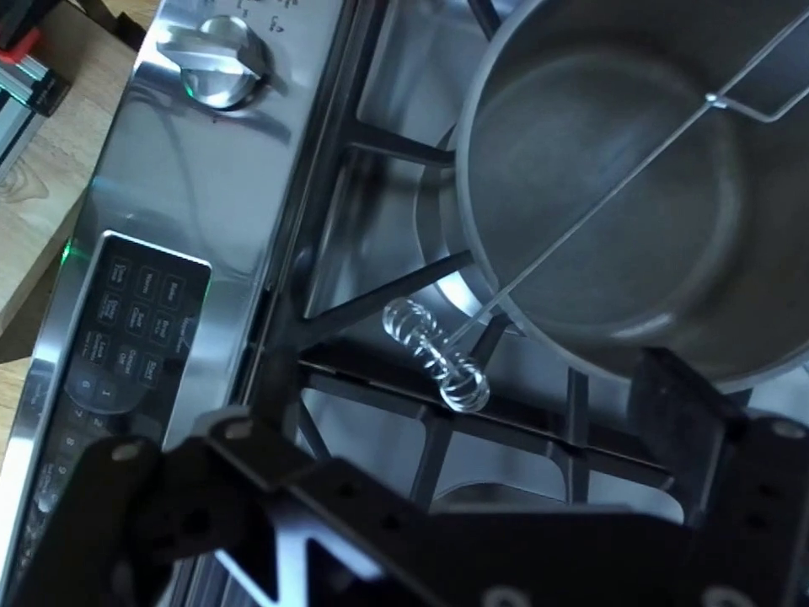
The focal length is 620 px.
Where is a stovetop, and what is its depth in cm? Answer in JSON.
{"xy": [286, 190], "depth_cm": 35.5}
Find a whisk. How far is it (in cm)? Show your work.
Location: (410, 323)
Opposite edges: (393, 301), (481, 408)
Apparent size = √((481 - 393)² + (408 - 301)²) = 139 px
True size ≈ 5.2 cm
Distance = focal length · true size / apparent size = 620 · 5.2 / 139 = 23.2 cm
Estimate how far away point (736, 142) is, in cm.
31.8
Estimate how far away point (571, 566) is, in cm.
8.6
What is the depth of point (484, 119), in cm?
32.9
